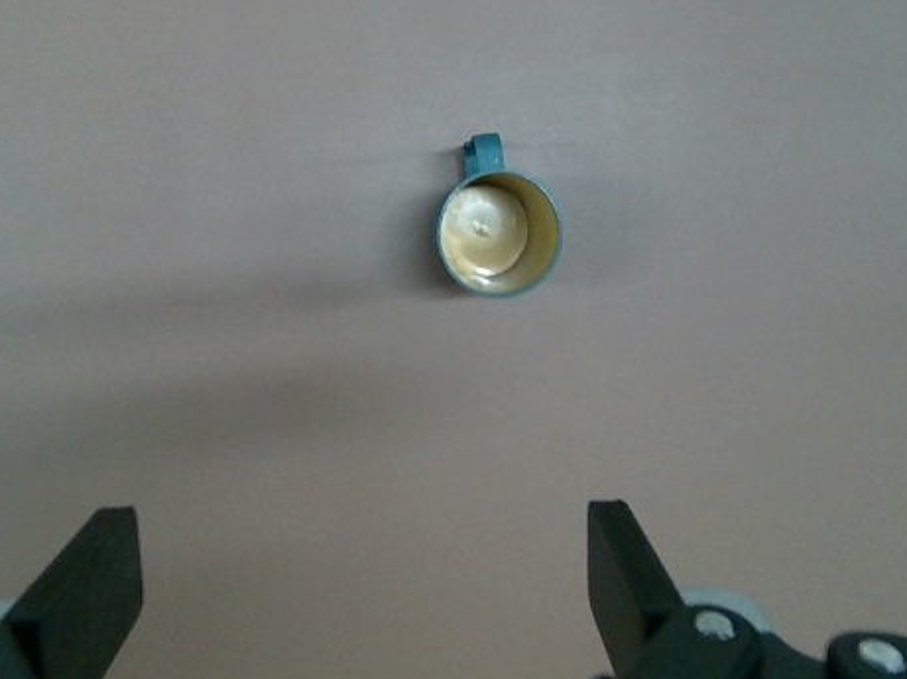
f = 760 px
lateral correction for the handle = right
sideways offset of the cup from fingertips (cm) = right 7.7
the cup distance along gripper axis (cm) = 42.3
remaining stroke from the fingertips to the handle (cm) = 37.2
